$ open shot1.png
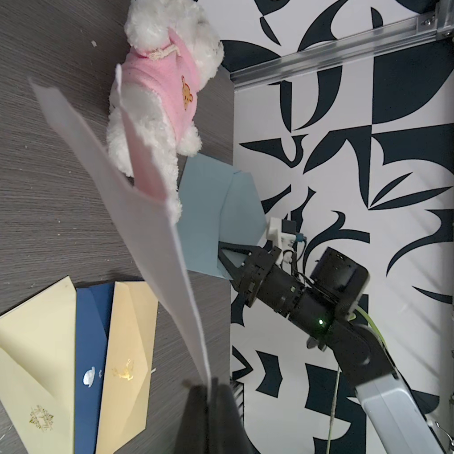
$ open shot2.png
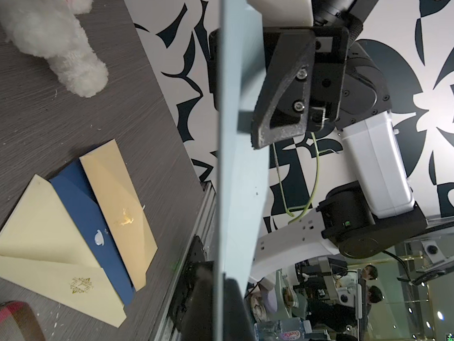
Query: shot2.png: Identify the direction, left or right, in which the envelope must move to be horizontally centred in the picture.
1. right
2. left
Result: 1
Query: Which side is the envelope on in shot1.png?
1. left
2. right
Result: 1
